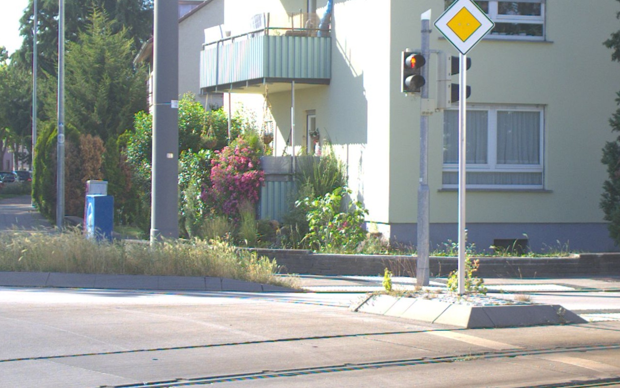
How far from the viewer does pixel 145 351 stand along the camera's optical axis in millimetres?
12365

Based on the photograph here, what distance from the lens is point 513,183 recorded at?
30882 millimetres

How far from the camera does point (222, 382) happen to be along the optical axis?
11.1 m

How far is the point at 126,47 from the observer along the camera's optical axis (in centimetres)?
7140

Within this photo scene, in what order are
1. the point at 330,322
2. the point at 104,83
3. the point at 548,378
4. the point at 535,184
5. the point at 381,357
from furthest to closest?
the point at 104,83
the point at 535,184
the point at 330,322
the point at 381,357
the point at 548,378

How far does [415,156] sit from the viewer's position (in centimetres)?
3002

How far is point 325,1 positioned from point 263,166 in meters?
4.11

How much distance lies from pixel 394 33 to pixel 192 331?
1753 centimetres

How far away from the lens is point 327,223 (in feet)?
96.0

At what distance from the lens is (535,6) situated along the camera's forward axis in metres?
31.2

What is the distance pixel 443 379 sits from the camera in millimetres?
11383

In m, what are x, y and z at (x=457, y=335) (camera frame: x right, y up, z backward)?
(1.23, -1.18, -14.03)

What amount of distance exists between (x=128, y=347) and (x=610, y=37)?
20341mm

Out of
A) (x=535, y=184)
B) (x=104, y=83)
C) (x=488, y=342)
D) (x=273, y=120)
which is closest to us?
(x=488, y=342)

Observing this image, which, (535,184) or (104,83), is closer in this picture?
(535,184)

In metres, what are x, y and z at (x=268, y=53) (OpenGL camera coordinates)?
(-0.83, 2.79, -33.28)

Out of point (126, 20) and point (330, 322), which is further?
point (126, 20)

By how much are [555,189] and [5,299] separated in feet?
51.9

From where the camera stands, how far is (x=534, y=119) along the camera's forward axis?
30.9m

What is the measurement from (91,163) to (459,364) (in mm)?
30122

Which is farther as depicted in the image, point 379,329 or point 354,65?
point 354,65

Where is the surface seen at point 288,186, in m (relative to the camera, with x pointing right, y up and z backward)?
(-0.42, 0.14, -32.57)

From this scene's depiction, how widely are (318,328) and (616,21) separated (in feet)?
59.9
